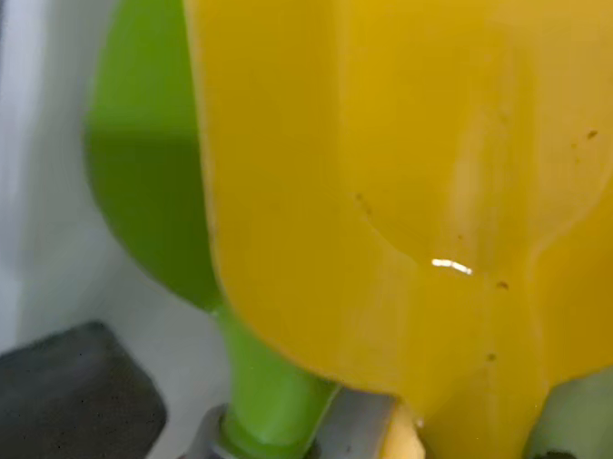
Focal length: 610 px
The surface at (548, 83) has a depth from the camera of 7.1 cm.
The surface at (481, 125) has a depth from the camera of 7.4 cm.
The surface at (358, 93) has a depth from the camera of 7.6 cm.
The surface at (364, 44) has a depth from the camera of 7.4 cm.
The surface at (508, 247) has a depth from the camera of 7.9 cm.
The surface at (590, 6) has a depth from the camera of 6.6 cm.
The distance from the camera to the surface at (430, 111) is 7.5 cm.
